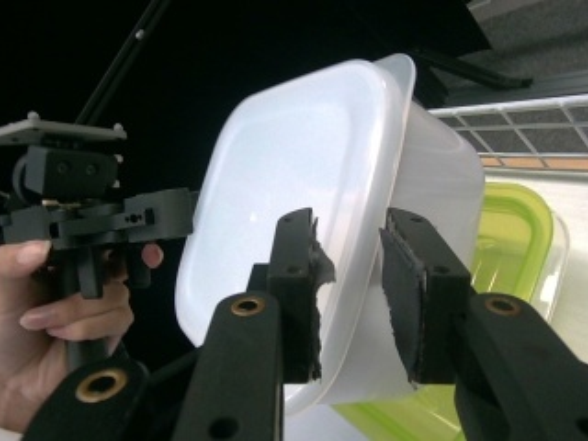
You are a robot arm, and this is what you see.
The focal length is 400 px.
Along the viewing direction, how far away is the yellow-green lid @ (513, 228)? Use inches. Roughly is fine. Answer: Depth: 6 inches.
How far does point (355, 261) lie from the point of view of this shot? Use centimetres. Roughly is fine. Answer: Approximately 9 centimetres.
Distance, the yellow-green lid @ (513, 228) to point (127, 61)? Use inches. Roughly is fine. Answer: That's roughly 46 inches.
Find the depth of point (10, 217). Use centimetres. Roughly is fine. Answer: I'd say 23 centimetres.
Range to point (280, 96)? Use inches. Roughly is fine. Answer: About 6 inches.
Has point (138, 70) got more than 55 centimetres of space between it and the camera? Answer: yes
